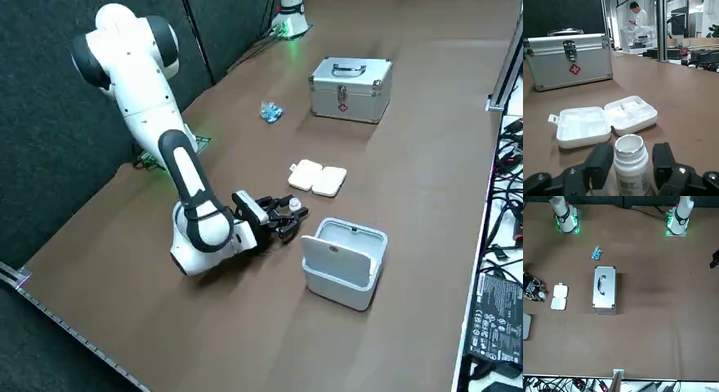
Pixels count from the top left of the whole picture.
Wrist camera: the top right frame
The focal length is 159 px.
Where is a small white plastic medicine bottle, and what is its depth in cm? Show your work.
Location: (629, 173)
Edges: (615, 166), (648, 164)
Size in the image = √((648 − 615)² + (166 − 164)²) = 33 px
True size ≈ 3.0 cm
Depth = focal length × true size ÷ size in the image = 159 × 3.0 ÷ 33 = 14.5 cm
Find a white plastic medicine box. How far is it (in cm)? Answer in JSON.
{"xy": [604, 120], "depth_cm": 27.0}
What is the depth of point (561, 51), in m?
0.48
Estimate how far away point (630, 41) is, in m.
1.57
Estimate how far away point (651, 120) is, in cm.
25.2
